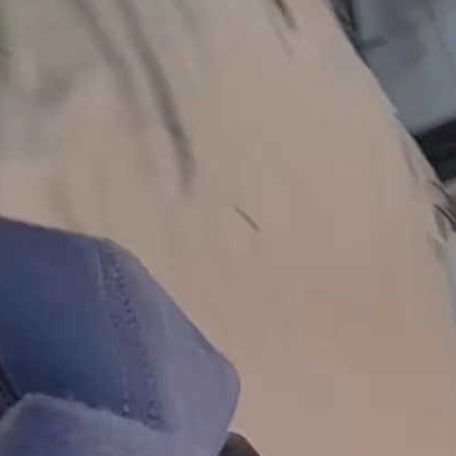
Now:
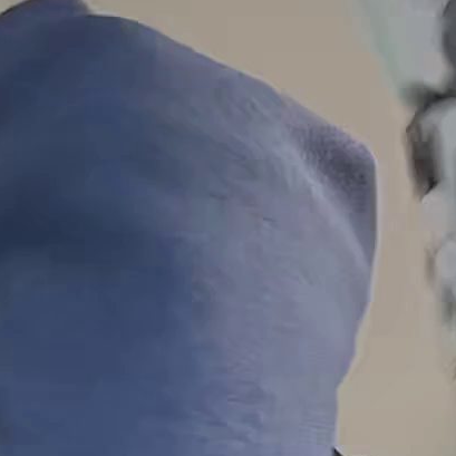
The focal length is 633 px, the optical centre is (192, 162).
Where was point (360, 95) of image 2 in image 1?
[448, 394]
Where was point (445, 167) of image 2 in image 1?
out of view
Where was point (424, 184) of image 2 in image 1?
out of view
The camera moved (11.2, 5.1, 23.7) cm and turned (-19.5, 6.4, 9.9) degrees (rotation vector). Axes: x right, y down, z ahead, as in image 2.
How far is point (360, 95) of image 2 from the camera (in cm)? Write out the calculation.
Match in image 1: (448, 394)
Lens distortion: too large to triangulate
Depth: about 71.0 cm
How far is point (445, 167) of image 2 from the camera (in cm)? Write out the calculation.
Match in image 1: out of view, so can't triangulate
Depth: about 80.7 cm
